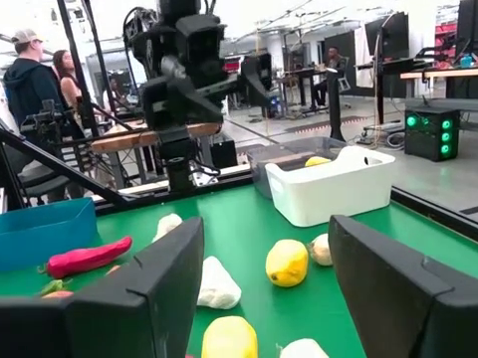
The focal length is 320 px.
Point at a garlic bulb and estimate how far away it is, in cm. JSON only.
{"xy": [318, 247], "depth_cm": 41.7}
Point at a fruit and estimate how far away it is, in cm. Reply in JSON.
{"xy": [287, 258], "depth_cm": 38.4}
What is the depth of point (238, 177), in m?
0.800
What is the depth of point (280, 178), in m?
0.544
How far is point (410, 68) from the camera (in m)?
3.451
